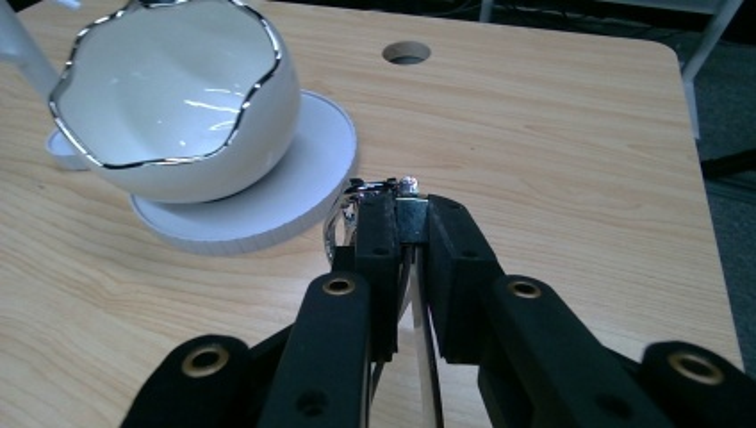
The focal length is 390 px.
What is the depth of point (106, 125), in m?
0.243
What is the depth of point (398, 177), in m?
0.282
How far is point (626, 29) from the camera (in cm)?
163.8
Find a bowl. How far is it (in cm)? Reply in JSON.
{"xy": [173, 97], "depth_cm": 26.9}
